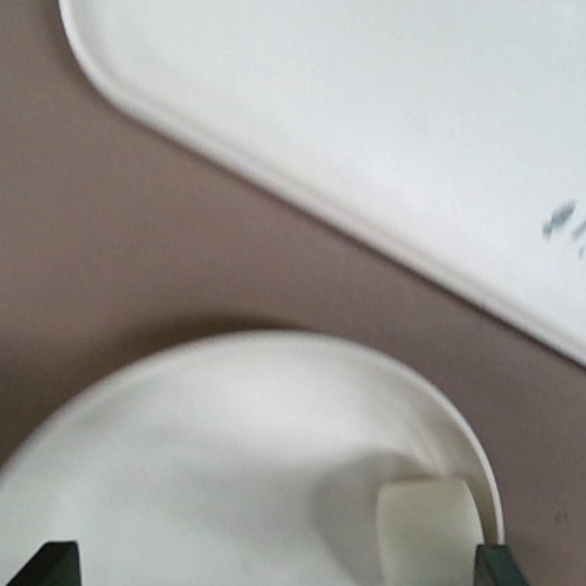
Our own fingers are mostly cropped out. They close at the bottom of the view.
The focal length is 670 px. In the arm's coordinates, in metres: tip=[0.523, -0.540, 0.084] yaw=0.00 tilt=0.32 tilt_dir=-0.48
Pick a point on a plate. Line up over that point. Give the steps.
Plate: pixel (211, 514)
Going straight down, the gripper lands at: (224, 453)
Gap right in the picture ~ -0.006 m
Gap up in the picture ~ -0.025 m
Picture right, in the arm's axes = (cos(yaw), sin(yaw)) = (cos(0.00), sin(0.00)) = (1.000, 0.000)
Picture up, in the arm's axes = (-sin(yaw), cos(yaw)) = (0.000, 1.000)
Move = gap right * picture right + gap up * picture up = -0.006 * (1.000, 0.000) + (-0.025) * (0.000, 1.000) = (-0.006, -0.025) m
New position = tip + move = (0.523, -0.540) + (-0.006, -0.025) = (0.517, -0.565) m
Distance to move = sqrt((-0.006)**2 + (-0.025)**2) = 0.026 m
Lined up before the move (within 0.02 m)? 0.026 >= 0.02, so no
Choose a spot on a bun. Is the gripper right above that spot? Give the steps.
Bun: pixel (428, 533)
Going straight down, the gripper lands at: (224, 453)
Gap right in the picture ~ 0.072 m
Gap up in the picture ~ -0.035 m
Picture right, in the arm's axes = (cos(yaw), sin(yaw)) = (cos(0.00), sin(0.00)) = (1.000, 0.000)
Picture up, in the arm's axes = (-sin(yaw), cos(yaw)) = (0.000, 1.000)
Move = gap right * picture right + gap up * picture up = 0.072 * (1.000, 0.000) + (-0.035) * (0.000, 1.000) = (0.072, -0.035) m
New position = tip + move = (0.523, -0.540) + (0.072, -0.035) = (0.595, -0.575) m
Distance to move = sqrt(0.072**2 + (-0.035)**2) = 0.080 m
Lined up (within 0.02 m)? 0.080 >= 0.02, so no
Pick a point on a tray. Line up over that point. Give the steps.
Tray: pixel (454, 99)
Going straight down, the gripper lands at: (224, 453)
Gap right in the picture ~ 0.088 m
Gap up in the picture ~ 0.122 m
Picture right, in the arm's axes = (cos(yaw), sin(yaw)) = (cos(0.00), sin(0.00)) = (1.000, 0.000)
Picture up, in the arm's axes = (-sin(yaw), cos(yaw)) = (0.000, 1.000)
Move = gap right * picture right + gap up * picture up = 0.088 * (1.000, 0.000) + 0.122 * (0.000, 1.000) = (0.088, 0.122) m
New position = tip + move = (0.523, -0.540) + (0.088, 0.122) = (0.611, -0.418) m
Distance to move = sqrt(0.088**2 + 0.122**2) = 0.150 m
Lined up before the move (within 0.02 m)? 0.150 >= 0.02, so no
